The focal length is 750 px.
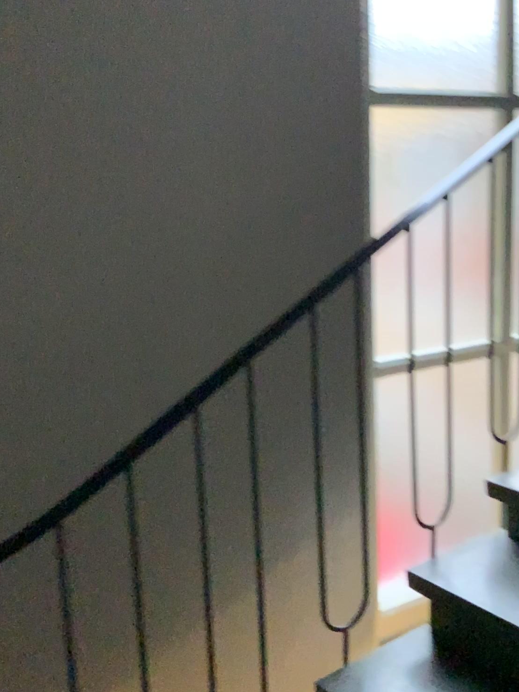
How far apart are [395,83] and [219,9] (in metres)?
0.83

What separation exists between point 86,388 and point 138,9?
87 cm

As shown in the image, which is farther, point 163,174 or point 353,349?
point 353,349

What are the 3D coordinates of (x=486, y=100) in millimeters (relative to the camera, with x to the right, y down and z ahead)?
(785, -848, 2558)

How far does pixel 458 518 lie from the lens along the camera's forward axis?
270 cm

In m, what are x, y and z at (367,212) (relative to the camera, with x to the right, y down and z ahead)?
(0.33, -0.40, 2.25)

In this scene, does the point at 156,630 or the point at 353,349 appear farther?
the point at 353,349

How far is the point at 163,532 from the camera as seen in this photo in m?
1.91

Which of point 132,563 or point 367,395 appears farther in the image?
point 367,395

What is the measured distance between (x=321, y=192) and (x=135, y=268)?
1.86 feet

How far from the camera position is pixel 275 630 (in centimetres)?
213

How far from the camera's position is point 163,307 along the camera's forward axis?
1.80m

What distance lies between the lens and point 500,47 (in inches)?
101

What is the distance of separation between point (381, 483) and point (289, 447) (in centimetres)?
66

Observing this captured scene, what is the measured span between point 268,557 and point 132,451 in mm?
617

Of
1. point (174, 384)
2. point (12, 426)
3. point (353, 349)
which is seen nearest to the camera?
point (12, 426)

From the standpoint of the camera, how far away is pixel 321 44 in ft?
6.30

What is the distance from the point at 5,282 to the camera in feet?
5.23

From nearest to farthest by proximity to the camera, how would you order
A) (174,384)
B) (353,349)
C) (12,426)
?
(12,426) < (174,384) < (353,349)

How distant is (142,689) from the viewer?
1.50m

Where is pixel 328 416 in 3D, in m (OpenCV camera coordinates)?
(0.19, 0.20, 2.11)

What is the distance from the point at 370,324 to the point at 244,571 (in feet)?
2.77

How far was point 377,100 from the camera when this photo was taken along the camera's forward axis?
7.72ft
